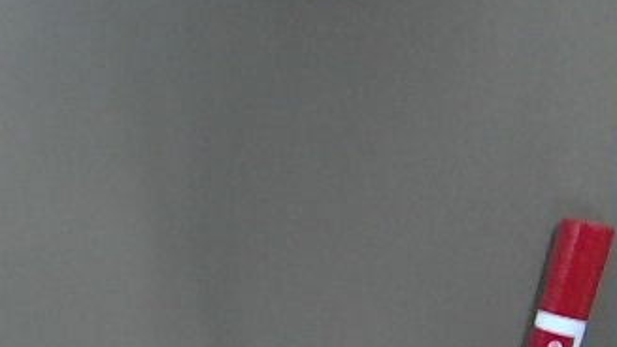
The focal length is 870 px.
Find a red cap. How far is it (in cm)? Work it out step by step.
Pixel: (582, 242)
Edge pixels: (562, 313), (589, 221)
Apparent size = sqrt((589 - 562)**2 + (313 - 221)**2) = 96 px
True size ~ 2.9 cm
Distance = focal length * true size / apparent size = 870 * 2.9 / 96 = 26.3 cm
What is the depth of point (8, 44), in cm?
34.5
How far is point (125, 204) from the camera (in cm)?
33.3
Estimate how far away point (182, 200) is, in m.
0.325
